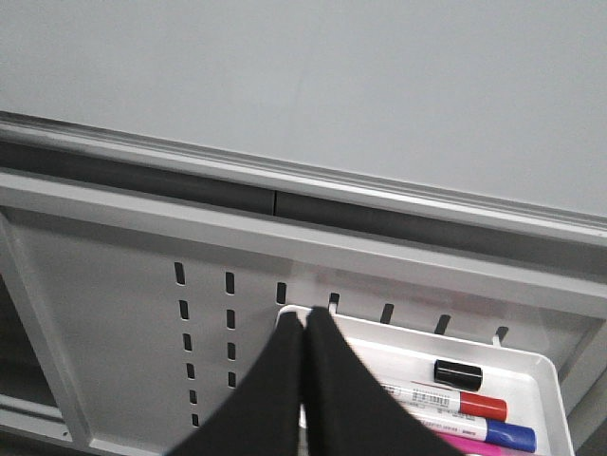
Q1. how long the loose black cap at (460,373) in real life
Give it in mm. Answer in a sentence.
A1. From one end to the other, the loose black cap at (460,373) is roughly 32 millimetres.

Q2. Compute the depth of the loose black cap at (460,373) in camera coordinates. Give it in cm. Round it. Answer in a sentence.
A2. The depth of the loose black cap at (460,373) is 34 centimetres.

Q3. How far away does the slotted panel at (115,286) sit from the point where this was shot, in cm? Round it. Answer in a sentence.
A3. The slotted panel at (115,286) appears at a camera distance of 38 centimetres.

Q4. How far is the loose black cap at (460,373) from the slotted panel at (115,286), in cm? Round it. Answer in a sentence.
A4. As the crow flies, the loose black cap at (460,373) to the slotted panel at (115,286) is 28 centimetres.

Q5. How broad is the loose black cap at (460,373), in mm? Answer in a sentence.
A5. A gripper closing on the loose black cap at (460,373) needs an opening of about 17 millimetres.

